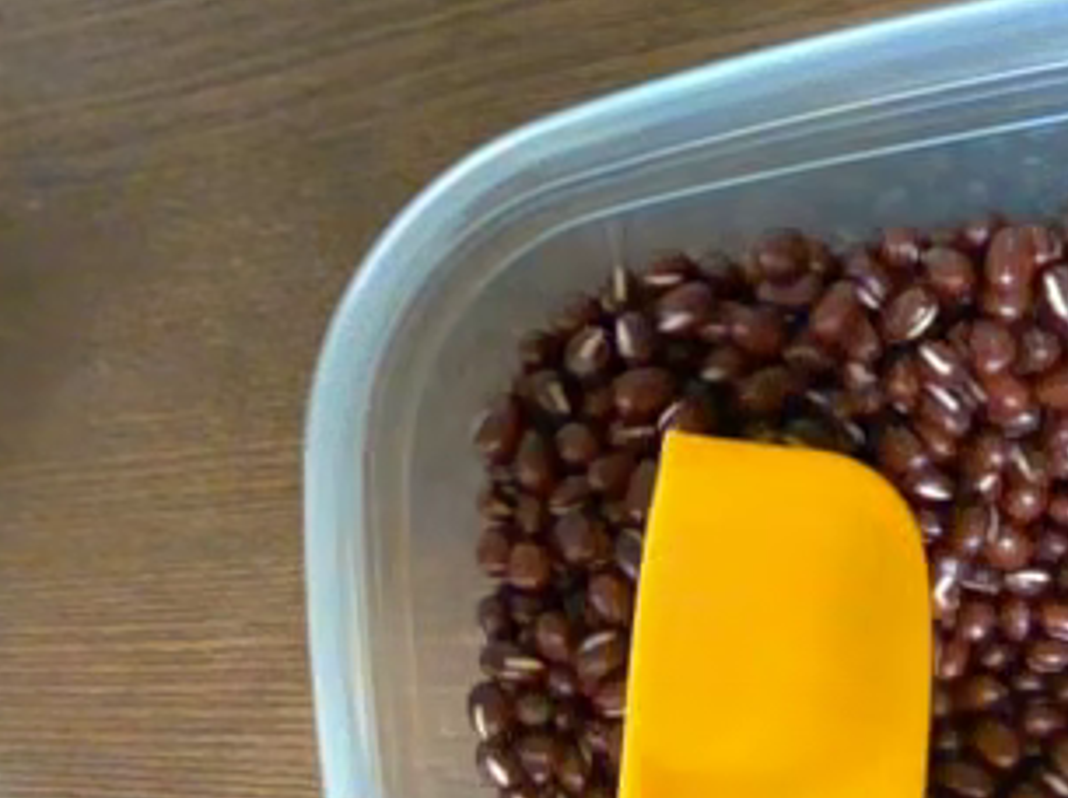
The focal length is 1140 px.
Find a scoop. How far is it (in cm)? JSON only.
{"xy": [775, 680], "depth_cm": 12.4}
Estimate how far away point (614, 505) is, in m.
0.151
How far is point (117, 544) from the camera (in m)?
0.236
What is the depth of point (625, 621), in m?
0.149
